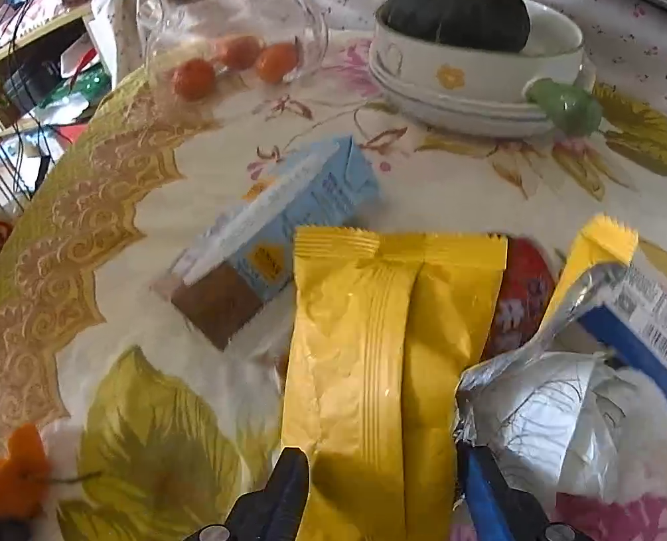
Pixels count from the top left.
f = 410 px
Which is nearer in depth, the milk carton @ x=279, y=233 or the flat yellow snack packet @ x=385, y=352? The flat yellow snack packet.
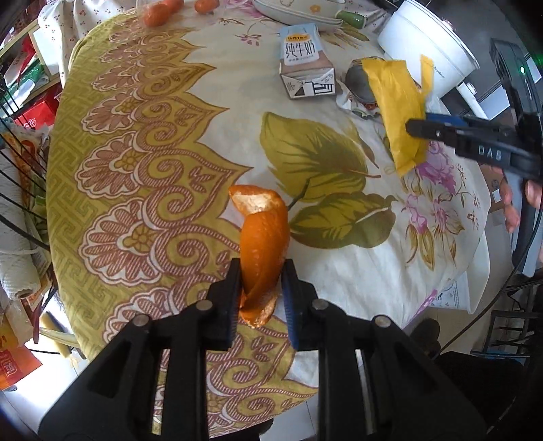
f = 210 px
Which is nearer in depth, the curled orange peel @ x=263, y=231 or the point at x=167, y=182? The curled orange peel @ x=263, y=231.
